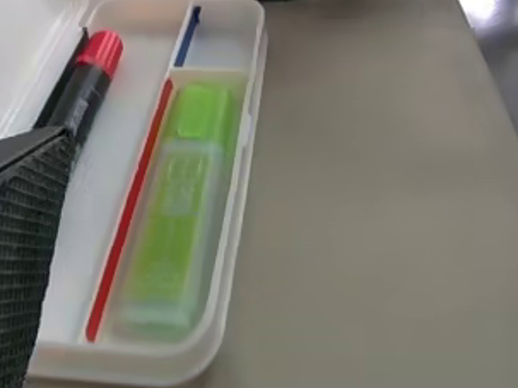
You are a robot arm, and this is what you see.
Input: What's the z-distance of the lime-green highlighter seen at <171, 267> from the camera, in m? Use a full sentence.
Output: The distance between the lens and the lime-green highlighter seen at <171, 267> is 0.216 m.
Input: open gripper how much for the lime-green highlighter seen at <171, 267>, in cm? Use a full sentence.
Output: The lime-green highlighter seen at <171, 267> has a width of 2.8 cm.
